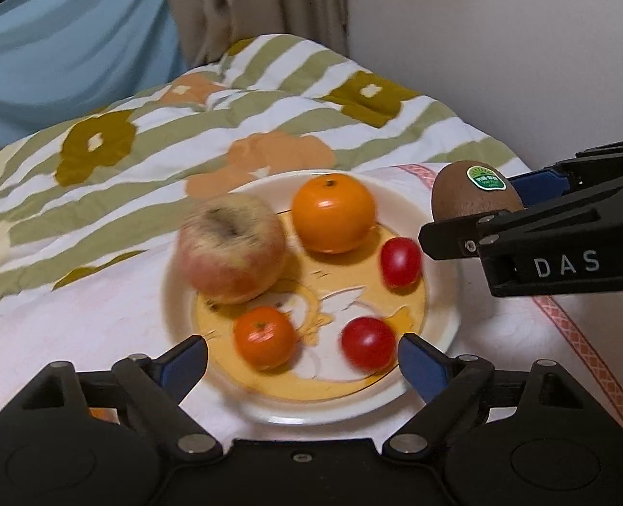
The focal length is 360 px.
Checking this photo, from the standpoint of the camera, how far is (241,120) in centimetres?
74.4

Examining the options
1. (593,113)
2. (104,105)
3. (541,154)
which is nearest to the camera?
(593,113)

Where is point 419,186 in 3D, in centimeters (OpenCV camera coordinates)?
(9.9, -6.1, 31.7)

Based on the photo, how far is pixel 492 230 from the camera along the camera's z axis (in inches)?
4.71

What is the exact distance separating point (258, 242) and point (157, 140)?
631 millimetres

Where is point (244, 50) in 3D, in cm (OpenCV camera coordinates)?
(-20.6, -63.2, 97.7)

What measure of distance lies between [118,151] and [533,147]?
39.84 inches

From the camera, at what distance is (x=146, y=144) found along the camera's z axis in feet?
2.31

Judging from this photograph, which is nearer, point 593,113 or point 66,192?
point 593,113

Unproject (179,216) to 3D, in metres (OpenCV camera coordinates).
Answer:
(-0.225, -0.063, 0.584)

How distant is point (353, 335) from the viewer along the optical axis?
0.20 meters

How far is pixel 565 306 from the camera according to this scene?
8.68 inches

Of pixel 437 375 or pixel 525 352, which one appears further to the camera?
pixel 525 352

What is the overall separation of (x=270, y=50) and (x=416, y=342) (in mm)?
1030

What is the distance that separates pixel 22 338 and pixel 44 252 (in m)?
0.44

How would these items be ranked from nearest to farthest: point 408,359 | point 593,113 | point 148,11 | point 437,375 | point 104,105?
point 437,375 < point 408,359 < point 593,113 < point 148,11 < point 104,105

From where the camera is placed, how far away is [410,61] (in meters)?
1.03

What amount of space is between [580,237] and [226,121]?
2.521 ft

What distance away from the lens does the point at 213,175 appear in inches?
25.95

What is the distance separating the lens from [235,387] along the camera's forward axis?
193 millimetres

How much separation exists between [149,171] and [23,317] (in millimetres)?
492

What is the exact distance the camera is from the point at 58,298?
26.6 cm

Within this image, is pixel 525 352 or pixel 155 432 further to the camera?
pixel 525 352
